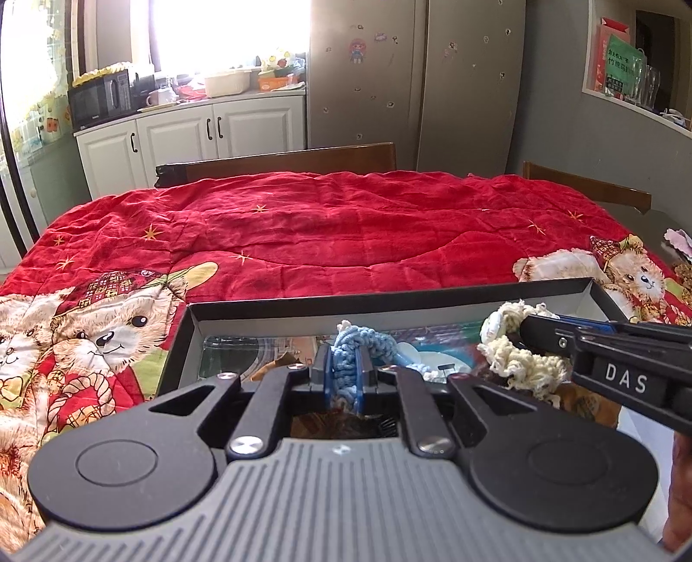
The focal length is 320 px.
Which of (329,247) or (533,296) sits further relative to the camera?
(329,247)

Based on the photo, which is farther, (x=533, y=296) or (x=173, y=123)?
(x=173, y=123)

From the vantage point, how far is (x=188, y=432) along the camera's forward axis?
6.0 centimetres

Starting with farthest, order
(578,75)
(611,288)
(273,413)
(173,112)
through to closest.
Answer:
(173,112)
(578,75)
(611,288)
(273,413)

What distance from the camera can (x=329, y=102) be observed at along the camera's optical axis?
3.618 ft

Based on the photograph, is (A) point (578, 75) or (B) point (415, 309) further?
(A) point (578, 75)

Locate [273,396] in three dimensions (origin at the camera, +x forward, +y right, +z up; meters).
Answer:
(0.083, -0.019, -0.034)

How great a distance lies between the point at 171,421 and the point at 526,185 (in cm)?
56.4

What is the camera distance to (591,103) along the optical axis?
2.600 ft

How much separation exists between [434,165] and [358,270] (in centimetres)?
116.8

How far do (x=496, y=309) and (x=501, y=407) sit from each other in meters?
0.16

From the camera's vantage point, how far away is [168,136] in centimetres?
138.1

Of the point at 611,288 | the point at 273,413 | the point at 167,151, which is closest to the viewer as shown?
the point at 273,413

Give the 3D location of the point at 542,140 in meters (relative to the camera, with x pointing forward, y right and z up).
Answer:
(1.111, 0.861, 0.583)

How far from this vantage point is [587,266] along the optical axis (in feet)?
0.95

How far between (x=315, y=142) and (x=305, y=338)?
1.14m

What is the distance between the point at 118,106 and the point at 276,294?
1.75 metres

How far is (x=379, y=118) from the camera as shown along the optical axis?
3.794 feet

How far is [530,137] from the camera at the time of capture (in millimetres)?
1187

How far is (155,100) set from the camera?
1344 millimetres

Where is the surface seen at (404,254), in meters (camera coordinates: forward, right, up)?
(0.302, 0.058, 0.019)

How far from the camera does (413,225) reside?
342 millimetres

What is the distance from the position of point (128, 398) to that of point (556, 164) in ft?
4.80
